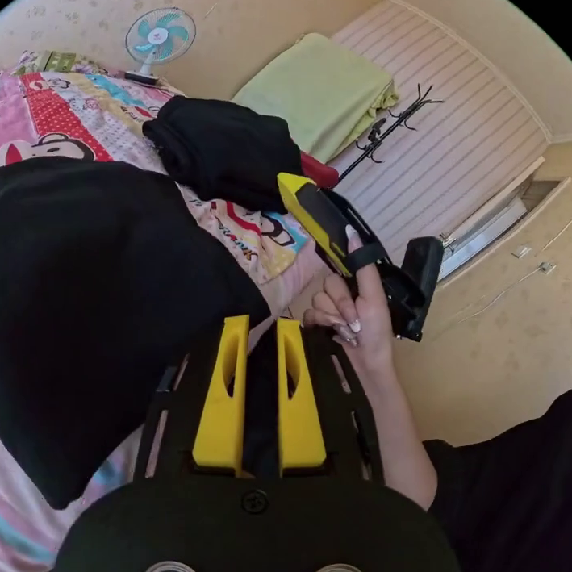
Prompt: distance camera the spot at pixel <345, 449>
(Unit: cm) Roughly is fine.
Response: around 6 cm

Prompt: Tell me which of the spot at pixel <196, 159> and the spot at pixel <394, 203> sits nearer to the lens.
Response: the spot at pixel <196, 159>

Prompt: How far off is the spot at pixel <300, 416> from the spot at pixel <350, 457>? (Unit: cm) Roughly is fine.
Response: around 2 cm

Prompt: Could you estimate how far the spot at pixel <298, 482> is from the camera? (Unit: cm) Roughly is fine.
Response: around 4 cm

